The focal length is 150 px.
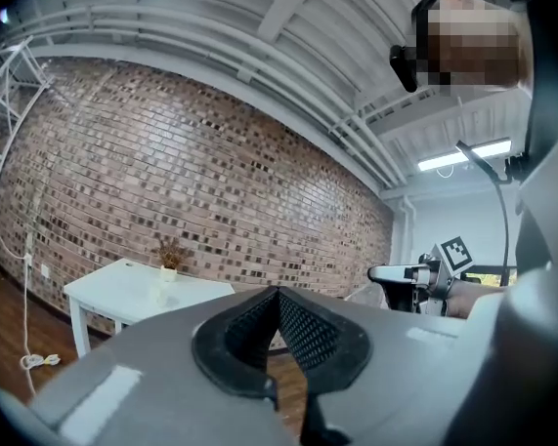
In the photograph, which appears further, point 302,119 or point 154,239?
point 302,119

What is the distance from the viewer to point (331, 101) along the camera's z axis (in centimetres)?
121.3

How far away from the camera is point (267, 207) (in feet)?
4.16

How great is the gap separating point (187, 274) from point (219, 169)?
833mm

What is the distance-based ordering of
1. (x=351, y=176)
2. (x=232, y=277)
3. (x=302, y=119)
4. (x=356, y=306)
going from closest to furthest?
(x=356, y=306) < (x=232, y=277) < (x=302, y=119) < (x=351, y=176)

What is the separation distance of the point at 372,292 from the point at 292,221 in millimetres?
2112

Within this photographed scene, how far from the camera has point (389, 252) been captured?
260.9 centimetres

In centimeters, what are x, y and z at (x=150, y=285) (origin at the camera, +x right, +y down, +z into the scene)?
(-65.3, 32.8, 58.1)

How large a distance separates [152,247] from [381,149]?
253.8 cm

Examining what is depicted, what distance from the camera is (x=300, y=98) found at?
1195mm

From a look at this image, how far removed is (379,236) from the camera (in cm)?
235.7

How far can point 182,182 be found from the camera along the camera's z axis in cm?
92.5

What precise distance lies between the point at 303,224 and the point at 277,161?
2.206 ft

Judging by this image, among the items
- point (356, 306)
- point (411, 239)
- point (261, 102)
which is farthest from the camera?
point (411, 239)

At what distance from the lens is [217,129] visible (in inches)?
41.39

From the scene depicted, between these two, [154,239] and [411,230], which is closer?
[154,239]

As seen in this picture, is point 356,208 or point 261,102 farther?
point 356,208

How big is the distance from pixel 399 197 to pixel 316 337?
3.06 metres

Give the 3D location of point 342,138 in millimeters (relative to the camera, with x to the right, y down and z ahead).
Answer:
(764, -1009, 1535)

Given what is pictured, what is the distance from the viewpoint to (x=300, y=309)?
0.08m

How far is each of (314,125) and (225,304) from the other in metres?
2.07

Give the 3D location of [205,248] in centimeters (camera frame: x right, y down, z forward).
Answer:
(-53.4, 18.9, 100.3)

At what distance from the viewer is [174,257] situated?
72.4cm
